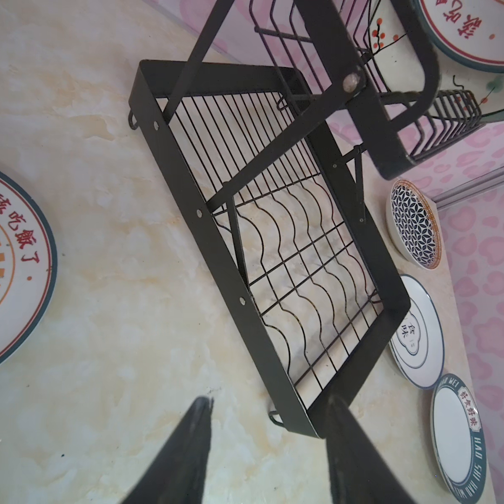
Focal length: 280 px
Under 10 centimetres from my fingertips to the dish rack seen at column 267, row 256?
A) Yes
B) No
B
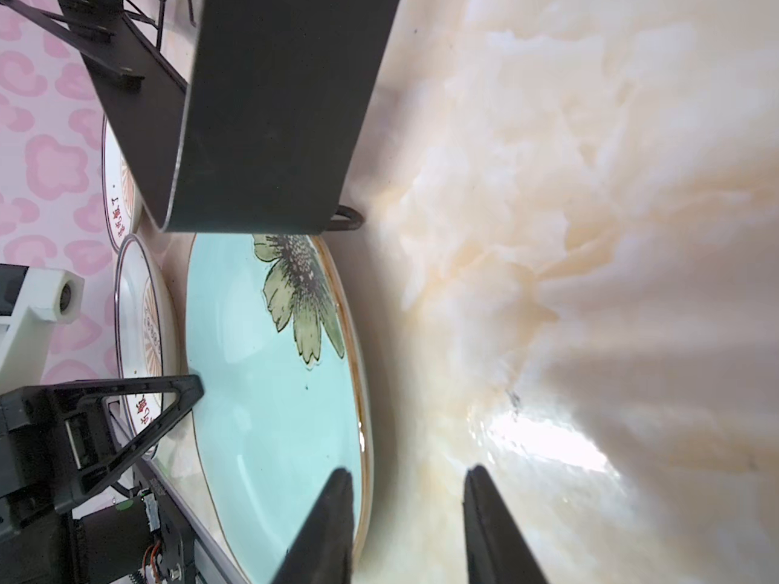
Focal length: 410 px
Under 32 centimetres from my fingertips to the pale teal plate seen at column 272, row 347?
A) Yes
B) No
A
